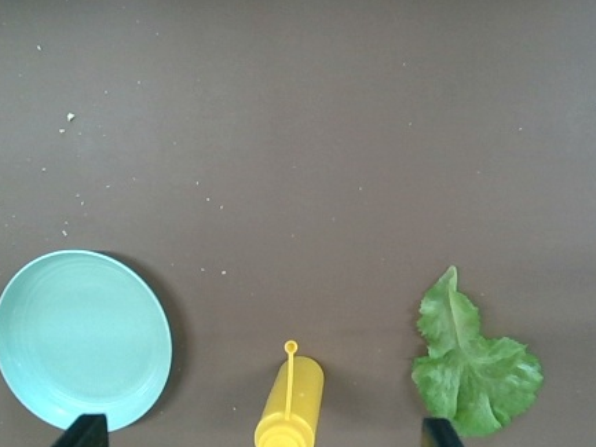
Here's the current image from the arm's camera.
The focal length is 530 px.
depth from camera for the point at (252, 443)
Use inches. Tell me briefly.
Roughly 22.3in.
depth of the point at (196, 151)
Use inches. Tell me briefly.
21.5in from the camera.
Does the point at (450, 30) fall at a range of less than 10in from the camera?
nope
